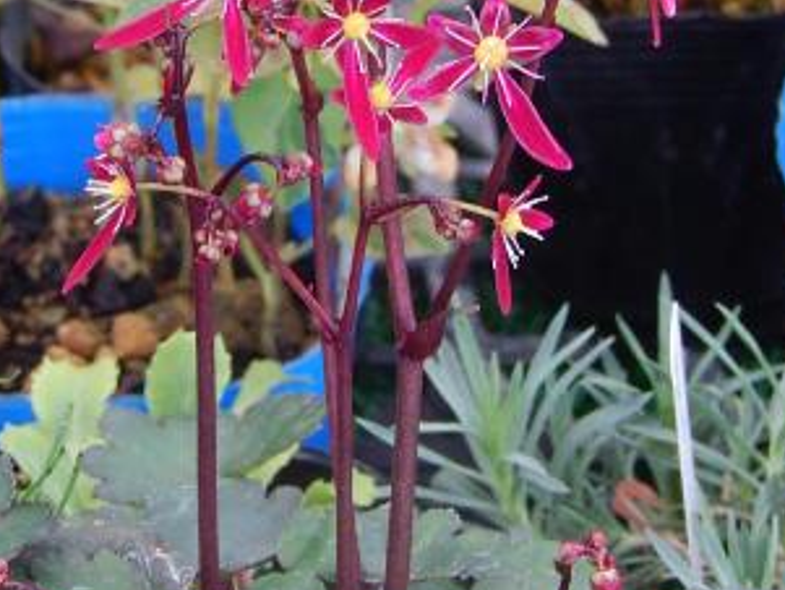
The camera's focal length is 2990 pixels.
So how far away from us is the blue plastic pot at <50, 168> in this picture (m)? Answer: 0.691 meters
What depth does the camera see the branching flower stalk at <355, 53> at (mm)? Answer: 416 millimeters
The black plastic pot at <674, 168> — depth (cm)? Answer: 71.8 centimeters
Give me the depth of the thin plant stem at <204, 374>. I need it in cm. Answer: 45.5 centimeters
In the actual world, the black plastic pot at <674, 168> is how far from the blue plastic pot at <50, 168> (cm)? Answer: 15.0 centimeters
